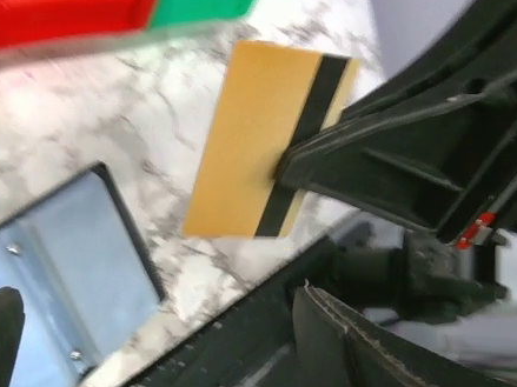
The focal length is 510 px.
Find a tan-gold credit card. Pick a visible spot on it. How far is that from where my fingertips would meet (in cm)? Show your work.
Where the fingertips would meet: at (160, 299), depth ≈ 14.9 cm
Tan-gold credit card: at (289, 84), depth ≈ 18.9 cm
Ahead = object depth - fingertip depth = 18.9 - 14.9 = 4.0 cm
Right of the fingertips ≈ 4.6 cm
Down from the fingertips ≈ -7.5 cm
Distance = √(ahead² + right² + down²) = √(4.0² + 4.6² + (-7.5)²) = 9.7 cm
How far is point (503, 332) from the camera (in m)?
0.719
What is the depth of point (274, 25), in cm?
48.5
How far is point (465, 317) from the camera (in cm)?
43.8
